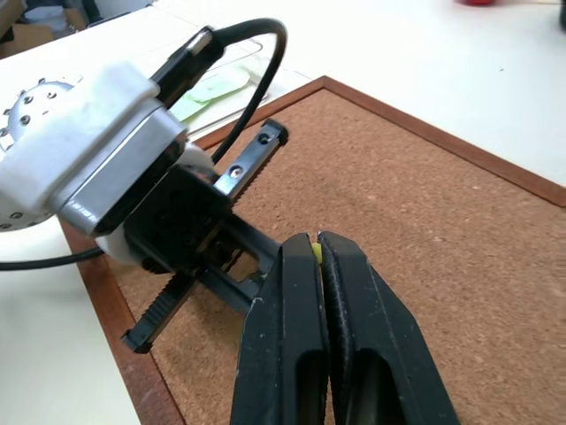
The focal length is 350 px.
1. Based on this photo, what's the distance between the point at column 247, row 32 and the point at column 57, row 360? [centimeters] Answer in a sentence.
The direct distance between the point at column 247, row 32 and the point at column 57, row 360 works out to 20.6 cm.
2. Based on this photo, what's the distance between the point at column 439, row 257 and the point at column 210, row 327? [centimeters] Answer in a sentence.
The direct distance between the point at column 439, row 257 and the point at column 210, row 327 works out to 14.3 cm.
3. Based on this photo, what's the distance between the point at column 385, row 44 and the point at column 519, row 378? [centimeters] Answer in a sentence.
The direct distance between the point at column 385, row 44 and the point at column 519, row 378 works out to 38.1 cm.
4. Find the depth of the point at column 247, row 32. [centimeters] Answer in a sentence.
The distance between the lens and the point at column 247, row 32 is 13.8 cm.
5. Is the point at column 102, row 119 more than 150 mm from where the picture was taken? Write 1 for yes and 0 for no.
0
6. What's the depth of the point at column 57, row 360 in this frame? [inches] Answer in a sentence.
From the lens, the point at column 57, row 360 is about 7.9 in away.
